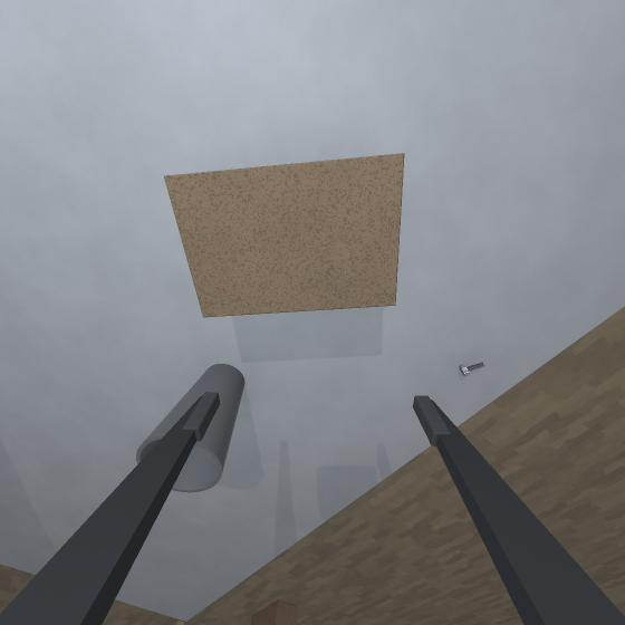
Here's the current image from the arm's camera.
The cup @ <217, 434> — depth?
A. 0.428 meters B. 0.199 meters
B
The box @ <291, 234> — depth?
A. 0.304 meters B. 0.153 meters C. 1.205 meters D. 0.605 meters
B
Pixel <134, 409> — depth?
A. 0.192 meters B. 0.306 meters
B
